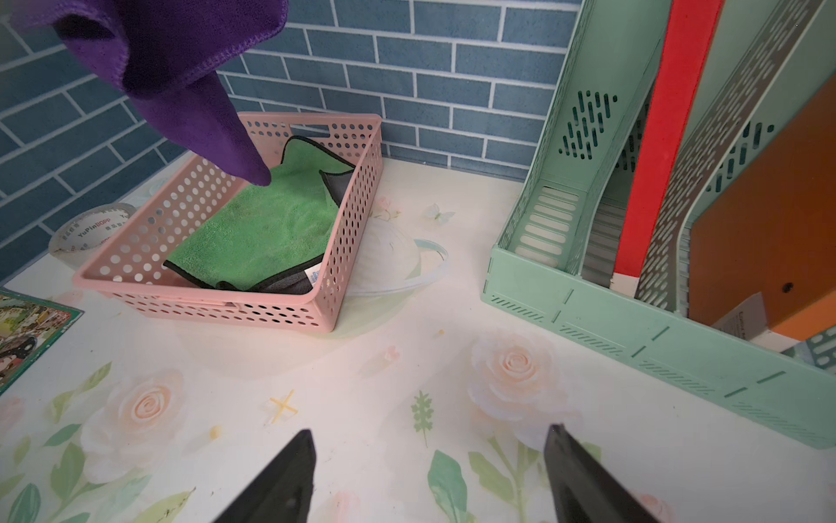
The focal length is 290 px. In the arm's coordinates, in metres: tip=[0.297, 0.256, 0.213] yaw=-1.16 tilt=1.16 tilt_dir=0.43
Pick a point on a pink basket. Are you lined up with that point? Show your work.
Pink basket: at (227, 313)
Where the gripper would land if lowered vertically: (431, 496)
Gap right in the image ≈ -0.222 m
Gap up in the image ≈ 0.147 m
Image right, in the arm's axes = (cos(yaw), sin(yaw)) = (cos(-1.16), sin(-1.16)) = (0.399, -0.917)
Image up, in the arm's axes = (-sin(yaw), cos(yaw)) = (0.917, 0.399)
Move = gap right × image right + gap up × image up = -0.222 × (0.399, -0.917) + 0.147 × (0.917, 0.399) = (0.046, 0.262) m
Goal = tip + move = (0.297, 0.256) + (0.046, 0.262) = (0.343, 0.518) m
Length of the move = √(0.046² + 0.262²) = 0.266 m
Lined up (within 0.02 m)? 0.266 ≥ 0.02, so no
